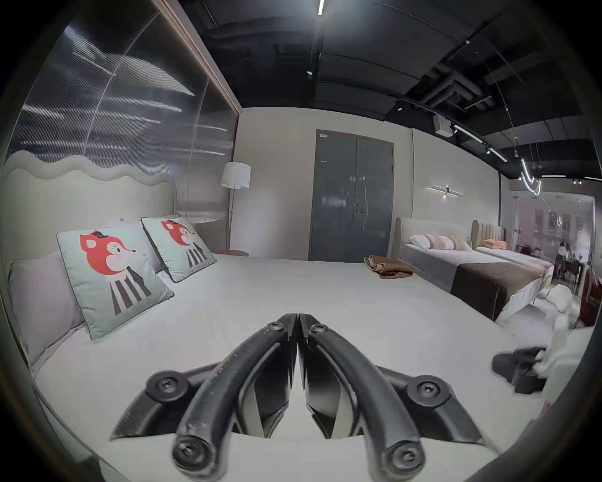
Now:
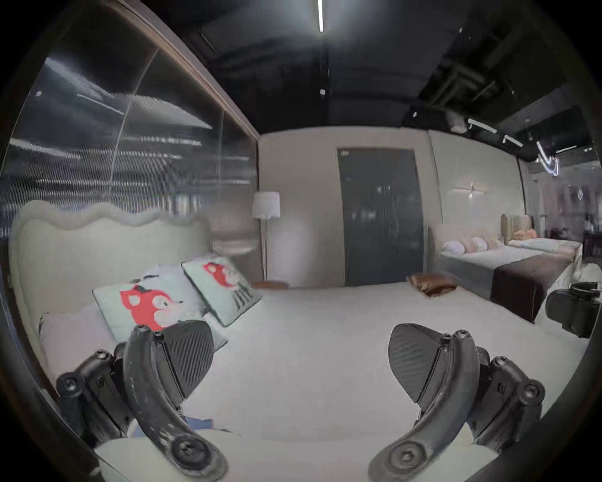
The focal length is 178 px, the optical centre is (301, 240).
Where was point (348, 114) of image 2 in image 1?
[333, 99]
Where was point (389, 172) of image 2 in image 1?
[365, 160]
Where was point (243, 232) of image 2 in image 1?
[212, 201]
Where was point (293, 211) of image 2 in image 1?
[263, 187]
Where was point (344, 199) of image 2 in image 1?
[316, 180]
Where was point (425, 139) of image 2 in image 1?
[407, 136]
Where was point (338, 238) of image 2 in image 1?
[305, 218]
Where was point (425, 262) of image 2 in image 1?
[390, 251]
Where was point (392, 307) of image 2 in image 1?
[342, 282]
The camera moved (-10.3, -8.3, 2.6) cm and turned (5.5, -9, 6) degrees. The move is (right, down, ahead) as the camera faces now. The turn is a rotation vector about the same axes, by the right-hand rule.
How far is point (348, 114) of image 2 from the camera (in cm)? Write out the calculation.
Same point in image 1: (333, 99)
Lens distortion: too large to triangulate
Estimated depth ≈ 236.4 cm
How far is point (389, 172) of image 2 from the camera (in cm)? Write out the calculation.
Same point in image 1: (365, 160)
Lens distortion: too large to triangulate
Estimated depth ≈ 265.1 cm
